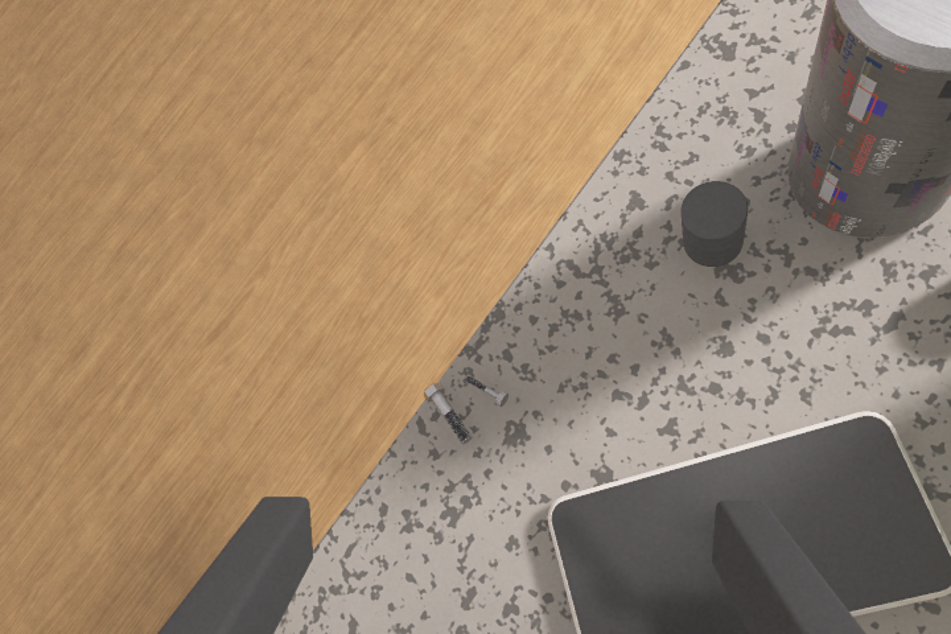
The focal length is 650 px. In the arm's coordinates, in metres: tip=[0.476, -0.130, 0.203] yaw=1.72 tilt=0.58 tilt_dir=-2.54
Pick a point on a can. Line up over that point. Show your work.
Can: pixel (910, 103)
Where the gripper would land: (601, 523)
Offset right in the image ≈ 0.110 m
Offset up in the image ≈ 0.121 m
Image right, in the arm's axes = (cos(yaw), sin(yaw)) = (cos(1.72), sin(1.72)) = (-0.149, 0.989)
Image up, in the arm's axes = (-sin(yaw), cos(yaw)) = (-0.989, -0.149)
Move = offset right × image right + offset up × image up = 0.110 × (-0.149, 0.989) + 0.121 × (-0.989, -0.149) = (-0.136, 0.091) m
Target = tip + move = (0.476, -0.130) + (-0.136, 0.091) = (0.340, -0.039) m
Length of the move = √((-0.136)² + 0.091²) = 0.164 m
Already lined up (within 0.02 m)? 0.164 ≥ 0.02, so no
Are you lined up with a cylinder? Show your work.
Cylinder: pixel (713, 223)
Where the gripper would land: (601, 523)
Offset right in the image ≈ 0.055 m
Offset up in the image ≈ 0.120 m
Image right, in the arm's axes = (cos(yaw), sin(yaw)) = (cos(1.72), sin(1.72)) = (-0.149, 0.989)
Image up, in the arm's axes = (-sin(yaw), cos(yaw)) = (-0.989, -0.149)
Move = offset right × image right + offset up × image up = 0.055 × (-0.149, 0.989) + 0.120 × (-0.989, -0.149) = (-0.127, 0.037) m
Target = tip + move = (0.476, -0.130) + (-0.127, 0.037) = (0.349, -0.093) m
Length of the move = √((-0.127)² + 0.037²) = 0.132 m
Lined up (within 0.02 m)? 0.132 ≥ 0.02, so no
